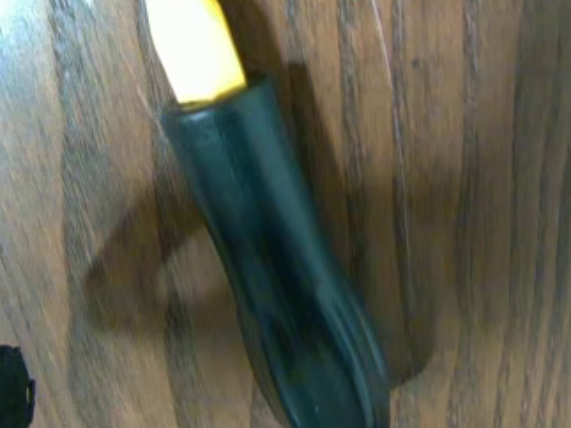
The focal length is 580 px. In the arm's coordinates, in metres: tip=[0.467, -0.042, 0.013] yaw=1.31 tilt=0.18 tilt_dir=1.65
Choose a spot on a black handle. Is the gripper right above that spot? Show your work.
Black handle: pixel (313, 349)
Where the gripper would land: (304, 374)
Offset right in the picture ≈ 0.002 m
Offset up in the picture ≈ 0.005 m
Picture right, in the arm's axes = (cos(yaw), sin(yaw)) = (cos(1.31), sin(1.31)) = (0.258, 0.966)
Picture up, in the arm's axes = (-sin(yaw), cos(yaw)) = (-0.966, 0.258)
Move = offset right * picture right + offset up * picture up = 0.002 * (0.258, 0.966) + 0.005 * (-0.966, 0.258) = (-0.004, 0.003) m
Target = tip + move = (0.467, -0.042) + (-0.004, 0.003) = (0.463, -0.039) m
Distance to move = sqrt((-0.004)^2 + 0.003^2) = 0.005 m
Lined up (within 0.02 m)? 0.005 < 0.02, so yes
